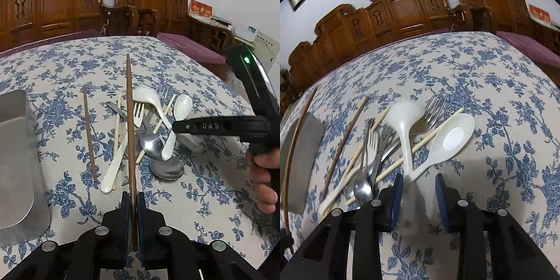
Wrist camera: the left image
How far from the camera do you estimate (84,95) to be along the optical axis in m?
0.303

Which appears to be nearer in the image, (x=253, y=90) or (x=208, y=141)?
(x=253, y=90)

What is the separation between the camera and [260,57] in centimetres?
126.9

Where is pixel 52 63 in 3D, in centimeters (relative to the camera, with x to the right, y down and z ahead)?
(-23.3, -21.1, 39.1)

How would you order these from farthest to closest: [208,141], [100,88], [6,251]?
1. [100,88]
2. [208,141]
3. [6,251]

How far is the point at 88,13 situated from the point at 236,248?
1419 millimetres

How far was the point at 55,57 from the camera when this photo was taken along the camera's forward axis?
424 millimetres

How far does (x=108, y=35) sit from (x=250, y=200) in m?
1.106

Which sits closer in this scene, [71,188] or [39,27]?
[71,188]

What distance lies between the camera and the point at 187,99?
0.318 meters

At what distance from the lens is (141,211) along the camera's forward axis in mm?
94

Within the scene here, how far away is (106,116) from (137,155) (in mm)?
90

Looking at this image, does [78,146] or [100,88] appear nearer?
[78,146]

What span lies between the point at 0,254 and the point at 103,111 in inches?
10.12

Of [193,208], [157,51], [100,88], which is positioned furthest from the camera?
[157,51]

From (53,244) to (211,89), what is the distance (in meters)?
0.464

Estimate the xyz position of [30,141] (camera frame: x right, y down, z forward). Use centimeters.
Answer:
(-12.5, -0.1, 16.8)

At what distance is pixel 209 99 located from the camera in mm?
374

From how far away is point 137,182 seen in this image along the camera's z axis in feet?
0.667

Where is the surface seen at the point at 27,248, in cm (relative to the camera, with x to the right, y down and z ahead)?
(-11.7, 11.1, 12.3)

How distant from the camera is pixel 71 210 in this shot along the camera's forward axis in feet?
0.540

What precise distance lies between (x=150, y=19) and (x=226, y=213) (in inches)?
38.56

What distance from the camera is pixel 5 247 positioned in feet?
0.376
